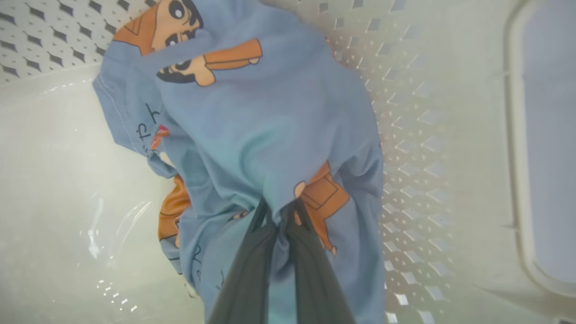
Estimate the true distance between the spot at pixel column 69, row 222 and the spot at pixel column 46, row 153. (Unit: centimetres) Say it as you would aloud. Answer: six centimetres
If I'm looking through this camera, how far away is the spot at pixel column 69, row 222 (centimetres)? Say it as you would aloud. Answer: eighteen centimetres
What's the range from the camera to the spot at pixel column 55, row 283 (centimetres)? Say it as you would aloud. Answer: seventeen centimetres
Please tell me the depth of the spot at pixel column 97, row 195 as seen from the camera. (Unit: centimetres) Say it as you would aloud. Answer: eighteen centimetres
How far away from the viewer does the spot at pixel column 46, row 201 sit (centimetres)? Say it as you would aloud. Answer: seventeen centimetres
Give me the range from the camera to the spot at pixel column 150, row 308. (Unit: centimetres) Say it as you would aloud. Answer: eighteen centimetres
